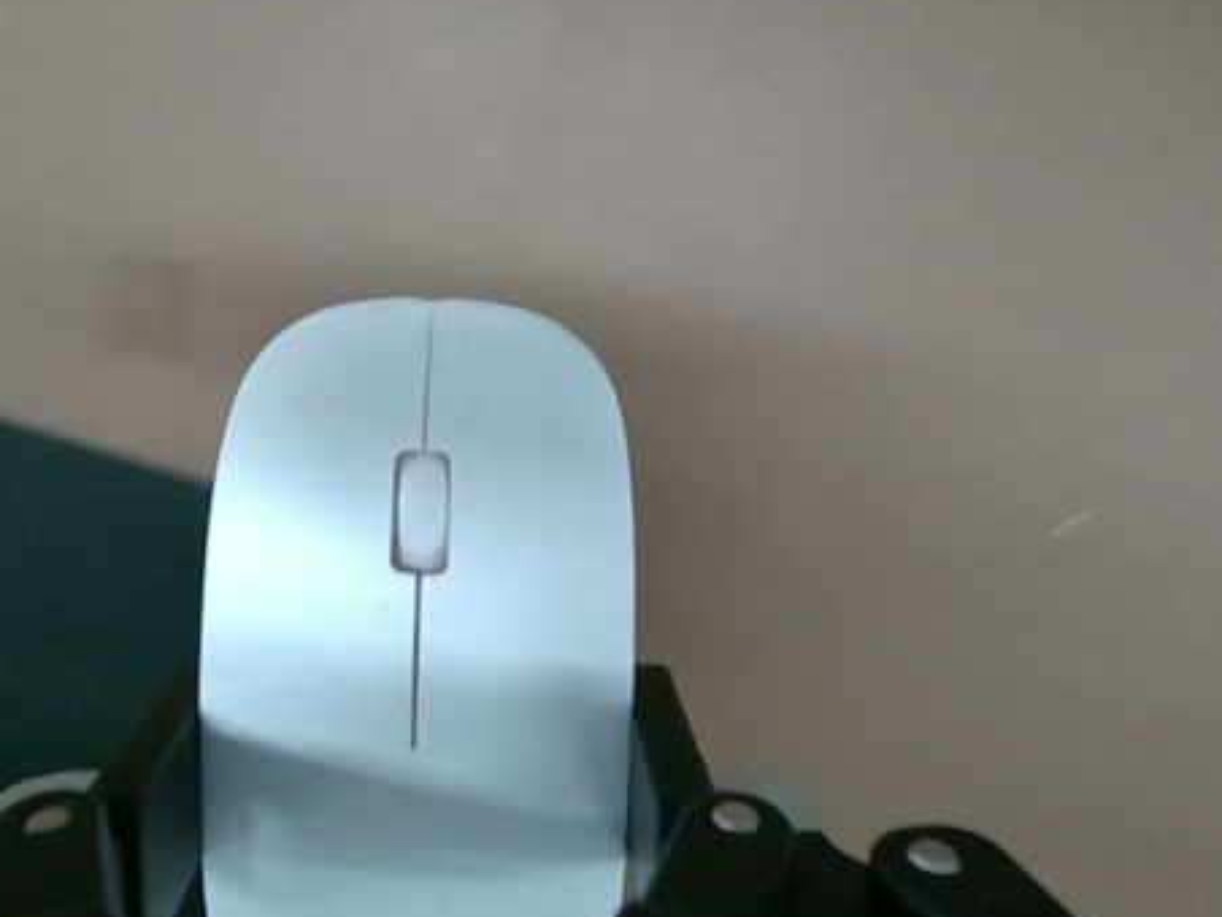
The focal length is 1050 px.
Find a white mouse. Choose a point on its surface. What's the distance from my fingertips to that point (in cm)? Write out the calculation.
Where the fingertips would meet: at (418, 716), depth ≈ 16.4 cm
White mouse: at (417, 626), depth ≈ 14.0 cm
Ahead = object depth − fingertip depth = 14.0 − 16.4 = -2.4 cm
Right of the fingertips ≈ 0.1 cm
Down from the fingertips ≈ -2.1 cm
Straight-line distance = √(ahead² + right² + down²) = √((-2.4)² + 0.1² + (-2.1)²) = 3.2 cm
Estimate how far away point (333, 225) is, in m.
0.293
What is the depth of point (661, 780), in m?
0.122
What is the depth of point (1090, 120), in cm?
27.8
